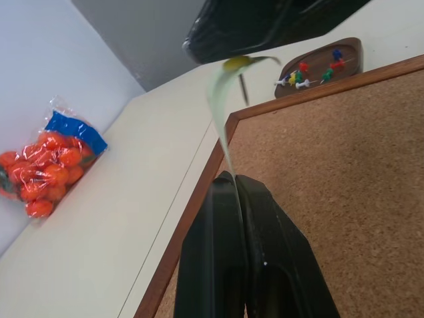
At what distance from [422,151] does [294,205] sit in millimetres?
83

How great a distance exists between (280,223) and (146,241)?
0.227m

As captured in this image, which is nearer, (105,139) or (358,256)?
(358,256)

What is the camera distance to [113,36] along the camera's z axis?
0.732m

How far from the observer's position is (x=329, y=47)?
0.954 feet

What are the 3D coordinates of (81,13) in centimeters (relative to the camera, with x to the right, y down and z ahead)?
(-35.3, -39.4, 70.2)

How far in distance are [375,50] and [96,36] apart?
71.7 centimetres

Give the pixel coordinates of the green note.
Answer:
(222, 109)

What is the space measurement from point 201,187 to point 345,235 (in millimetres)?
141

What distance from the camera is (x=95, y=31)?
2.410 ft

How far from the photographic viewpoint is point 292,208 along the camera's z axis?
0.180m

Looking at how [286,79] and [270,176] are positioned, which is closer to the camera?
[270,176]

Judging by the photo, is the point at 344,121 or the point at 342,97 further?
the point at 342,97

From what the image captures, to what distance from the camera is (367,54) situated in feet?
0.905

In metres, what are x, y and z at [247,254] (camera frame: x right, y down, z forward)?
(0.009, 0.023, 0.062)

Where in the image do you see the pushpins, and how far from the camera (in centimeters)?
(303,66), 29.2 centimeters

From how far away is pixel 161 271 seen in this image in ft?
0.679

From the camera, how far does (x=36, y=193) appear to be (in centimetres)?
46.0

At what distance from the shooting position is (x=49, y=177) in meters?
0.477
